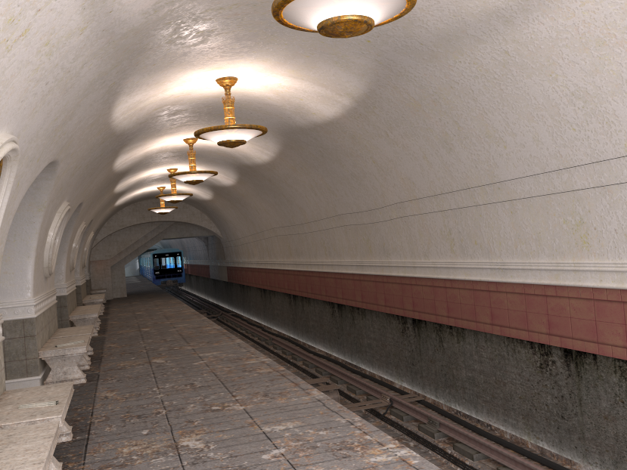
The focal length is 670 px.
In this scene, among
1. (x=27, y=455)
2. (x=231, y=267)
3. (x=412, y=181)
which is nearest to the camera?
(x=27, y=455)

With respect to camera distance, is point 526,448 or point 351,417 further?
point 526,448

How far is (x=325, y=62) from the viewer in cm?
824

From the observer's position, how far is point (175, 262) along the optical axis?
151 feet

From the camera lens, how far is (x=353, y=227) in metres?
13.0

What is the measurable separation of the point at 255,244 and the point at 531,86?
16.8m

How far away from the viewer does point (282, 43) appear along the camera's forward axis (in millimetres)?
7787

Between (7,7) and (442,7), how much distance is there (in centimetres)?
385

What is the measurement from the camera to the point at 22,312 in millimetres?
9088

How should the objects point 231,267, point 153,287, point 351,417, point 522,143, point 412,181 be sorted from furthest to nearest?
point 153,287
point 231,267
point 412,181
point 522,143
point 351,417

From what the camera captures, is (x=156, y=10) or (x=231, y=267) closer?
(x=156, y=10)

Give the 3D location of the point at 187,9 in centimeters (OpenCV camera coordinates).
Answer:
(-114, -205, 609)

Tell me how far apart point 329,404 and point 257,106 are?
5.66 m

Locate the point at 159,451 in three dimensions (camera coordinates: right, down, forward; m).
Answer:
(-1.30, 1.83, 5.76)

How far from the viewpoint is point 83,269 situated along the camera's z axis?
2283 centimetres

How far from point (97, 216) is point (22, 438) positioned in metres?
16.7

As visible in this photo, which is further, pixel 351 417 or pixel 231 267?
pixel 231 267

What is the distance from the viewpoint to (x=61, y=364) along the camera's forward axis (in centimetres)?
933

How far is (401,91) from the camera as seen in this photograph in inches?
319

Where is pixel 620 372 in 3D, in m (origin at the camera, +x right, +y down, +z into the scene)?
(3.01, 1.35, 6.49)

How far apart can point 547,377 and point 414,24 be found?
13.9 ft

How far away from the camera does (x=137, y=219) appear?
1084 inches

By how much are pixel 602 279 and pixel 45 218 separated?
7099mm
